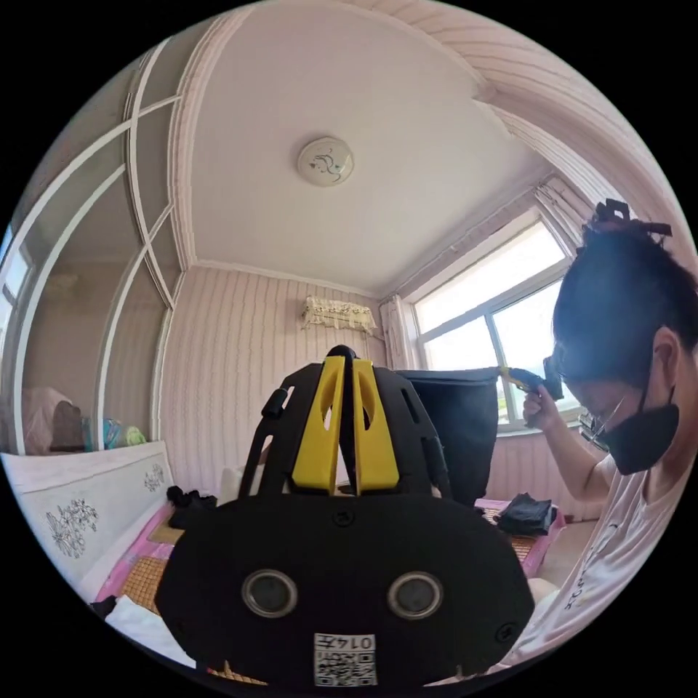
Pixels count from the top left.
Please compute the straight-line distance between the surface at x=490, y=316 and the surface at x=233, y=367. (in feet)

10 ft

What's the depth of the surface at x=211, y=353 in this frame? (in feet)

6 ft

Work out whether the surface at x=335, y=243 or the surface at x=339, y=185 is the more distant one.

the surface at x=335, y=243

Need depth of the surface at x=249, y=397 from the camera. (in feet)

7 ft

